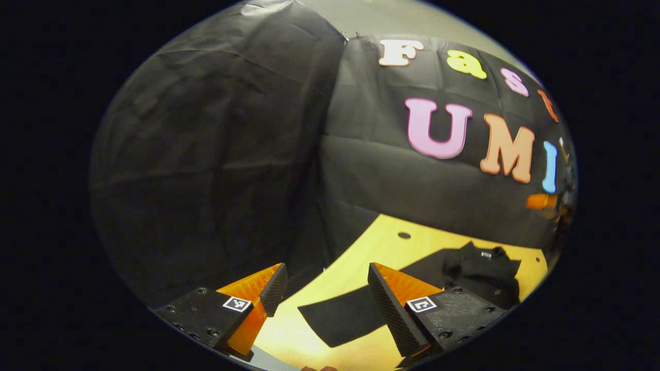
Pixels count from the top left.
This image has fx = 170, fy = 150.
Which of pixel [408, 253] and pixel [419, 121] is the camera farther from? Answer: Pixel [419, 121]
Depth estimate for pixel [396, 100], please. Spell it out. Answer: Sixty-three centimetres
In this picture, how far from the camera is pixel [418, 125]? Spell it out. Answer: Sixty-one centimetres
